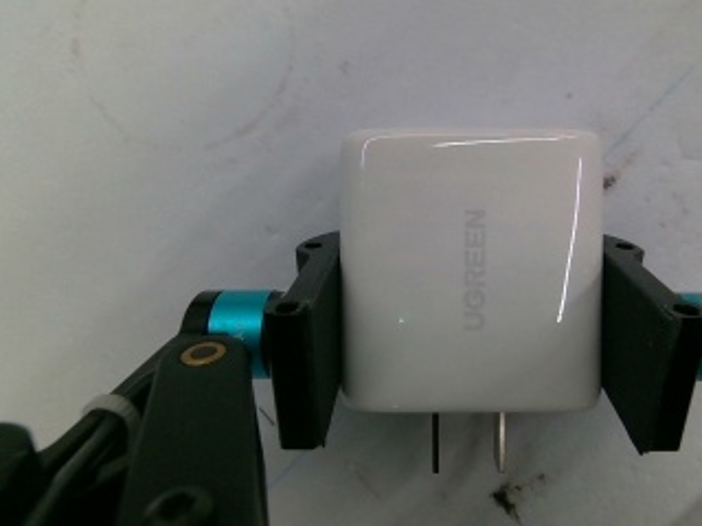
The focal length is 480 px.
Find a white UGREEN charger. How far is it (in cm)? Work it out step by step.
Position in the image: (470, 204)
Opposite edges: (471, 132), (471, 410)
Apparent size = 410 - 132 = 278 px
Physical size ≈ 4.3 cm
Distance = focal length · physical size / apparent size = 480 · 4.3 / 278 = 7.4 cm
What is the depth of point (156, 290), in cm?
10.8
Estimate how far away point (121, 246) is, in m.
0.11
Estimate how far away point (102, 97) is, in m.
0.11
